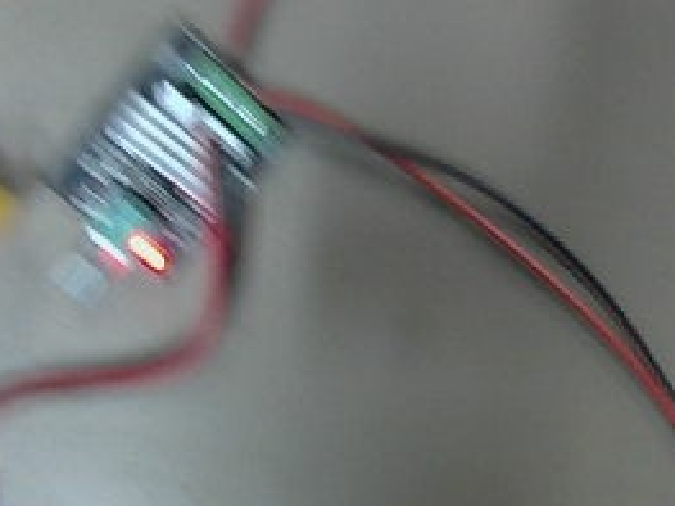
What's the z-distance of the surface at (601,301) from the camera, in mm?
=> 295
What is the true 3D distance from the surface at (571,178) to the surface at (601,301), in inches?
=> 1.3
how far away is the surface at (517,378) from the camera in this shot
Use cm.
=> 29.8
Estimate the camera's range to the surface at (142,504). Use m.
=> 0.305
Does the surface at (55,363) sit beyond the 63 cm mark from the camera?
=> No.
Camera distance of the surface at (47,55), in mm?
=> 291
